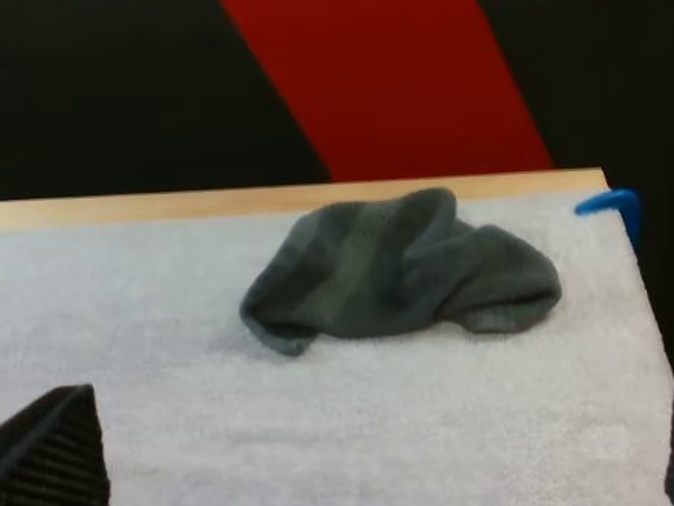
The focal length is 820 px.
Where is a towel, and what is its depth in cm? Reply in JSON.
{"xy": [360, 267], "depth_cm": 65.2}
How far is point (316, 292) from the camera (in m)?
0.64
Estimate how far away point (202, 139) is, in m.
1.01
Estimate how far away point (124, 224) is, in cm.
80.0
